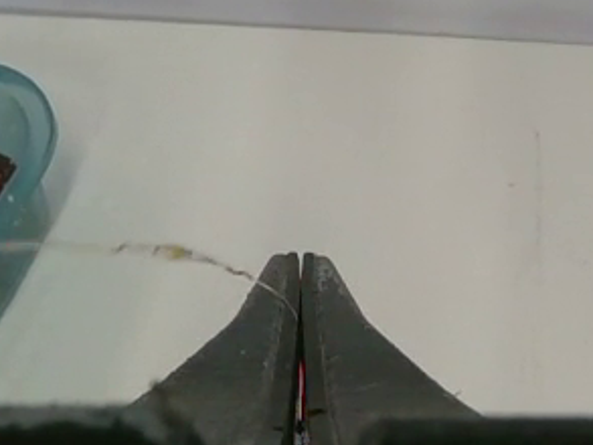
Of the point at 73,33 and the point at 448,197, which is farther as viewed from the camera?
the point at 73,33

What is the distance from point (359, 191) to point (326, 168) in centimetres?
2.9

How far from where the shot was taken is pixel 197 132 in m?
0.561

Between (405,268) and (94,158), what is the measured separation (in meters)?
0.232

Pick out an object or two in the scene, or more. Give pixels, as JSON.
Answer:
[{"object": "fine gold thread", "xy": [179, 251]}]

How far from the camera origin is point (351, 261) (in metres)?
0.486

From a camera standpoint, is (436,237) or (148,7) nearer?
(436,237)

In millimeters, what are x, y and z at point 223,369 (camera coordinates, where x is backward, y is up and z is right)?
(-92, -17, -8)

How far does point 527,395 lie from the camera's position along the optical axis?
428mm

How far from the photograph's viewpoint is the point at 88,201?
53.3 centimetres

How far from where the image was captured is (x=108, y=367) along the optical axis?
0.459m

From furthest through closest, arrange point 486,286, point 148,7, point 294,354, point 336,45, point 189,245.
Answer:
point 148,7 > point 336,45 > point 189,245 > point 486,286 > point 294,354

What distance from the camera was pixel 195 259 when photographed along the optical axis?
497 mm

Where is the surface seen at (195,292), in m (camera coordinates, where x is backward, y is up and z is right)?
(-0.483, -0.042, -0.061)

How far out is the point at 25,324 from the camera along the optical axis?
0.481 m

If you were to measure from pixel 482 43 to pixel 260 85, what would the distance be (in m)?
0.171

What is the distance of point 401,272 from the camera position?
47.9 centimetres

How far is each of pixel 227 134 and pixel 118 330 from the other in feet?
0.531
